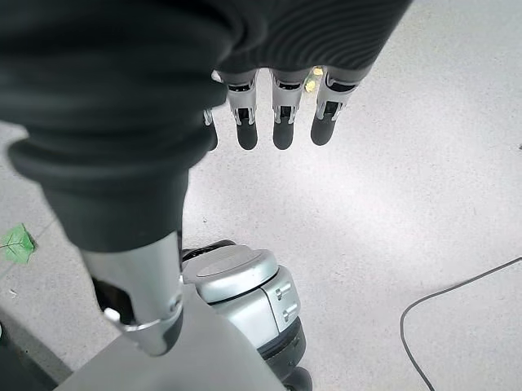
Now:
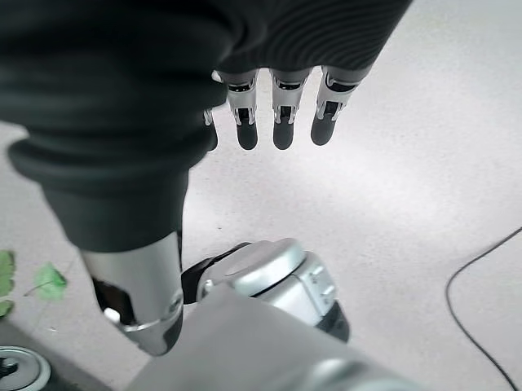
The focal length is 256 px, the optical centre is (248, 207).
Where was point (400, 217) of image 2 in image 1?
[378, 243]
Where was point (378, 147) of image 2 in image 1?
[371, 173]
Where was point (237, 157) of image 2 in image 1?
[236, 155]
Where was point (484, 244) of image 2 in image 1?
[447, 283]
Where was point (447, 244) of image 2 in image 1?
[415, 277]
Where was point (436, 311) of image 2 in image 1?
[393, 337]
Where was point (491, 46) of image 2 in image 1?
[494, 99]
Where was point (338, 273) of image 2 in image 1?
[310, 285]
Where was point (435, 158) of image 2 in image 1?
[420, 194]
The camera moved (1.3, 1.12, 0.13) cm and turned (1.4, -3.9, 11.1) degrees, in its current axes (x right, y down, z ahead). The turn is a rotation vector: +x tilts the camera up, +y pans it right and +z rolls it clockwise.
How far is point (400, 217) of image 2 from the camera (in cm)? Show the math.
Match in image 1: (378, 243)
Lens distortion: small
Corrected for the turn = (378, 243) rotated by (-1.4, 3.9, -11.1) degrees = (406, 222)
Parallax in x = 406 - 400 = 6 px, too small to triangulate
Depth: about 50.8 cm
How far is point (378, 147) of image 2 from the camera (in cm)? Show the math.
Match in image 1: (371, 173)
Lens distortion: small
Corrected for the turn = (371, 173) rotated by (-1.4, 3.9, -11.1) degrees = (384, 153)
Parallax in x = 384 - 378 = 6 px, too small to triangulate
Depth: about 52.3 cm
